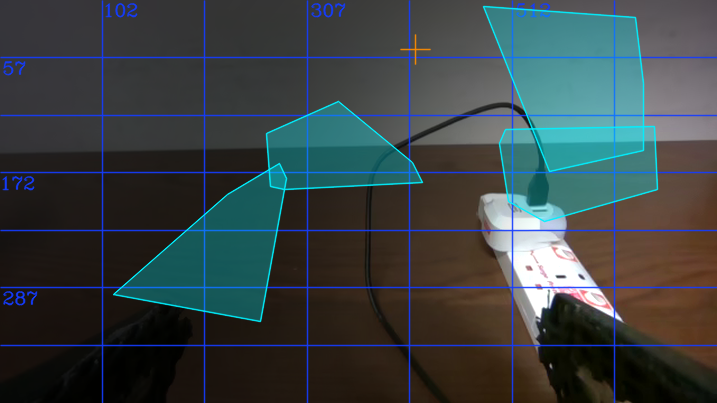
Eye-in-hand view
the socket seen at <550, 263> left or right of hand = right
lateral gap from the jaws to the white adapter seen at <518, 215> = 6 inches to the right
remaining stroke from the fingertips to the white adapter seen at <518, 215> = 9 inches
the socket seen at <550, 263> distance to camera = 12 inches
